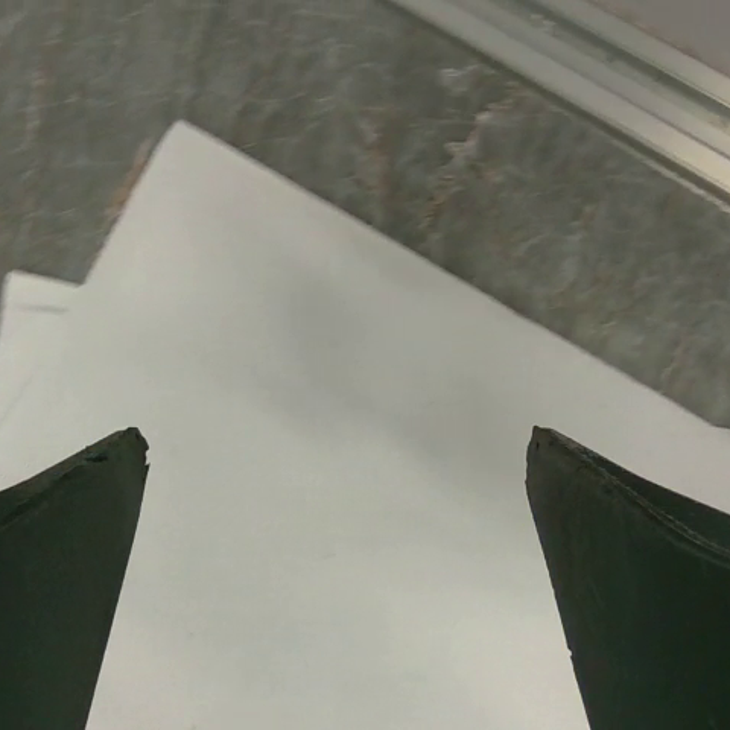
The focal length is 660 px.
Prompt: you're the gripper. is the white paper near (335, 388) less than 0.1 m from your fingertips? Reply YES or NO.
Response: YES.

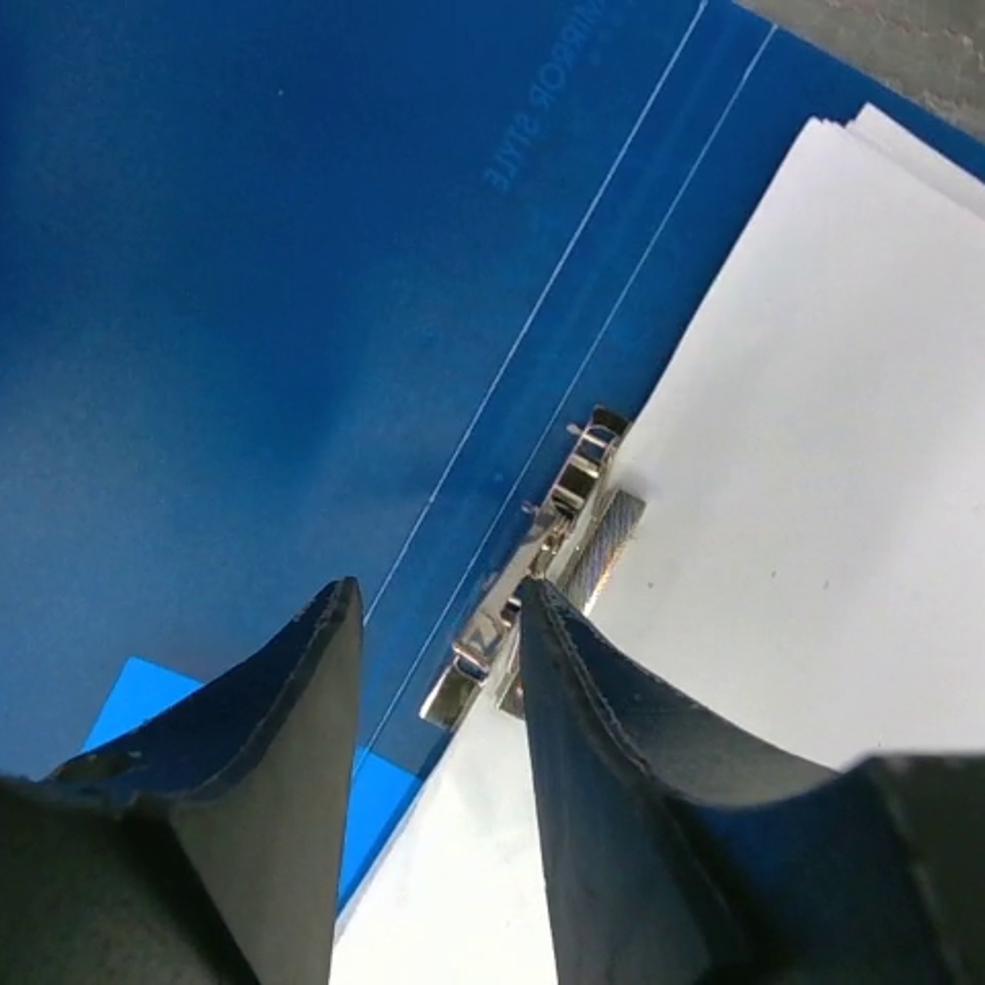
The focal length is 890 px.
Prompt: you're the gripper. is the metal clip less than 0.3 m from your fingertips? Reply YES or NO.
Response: YES.

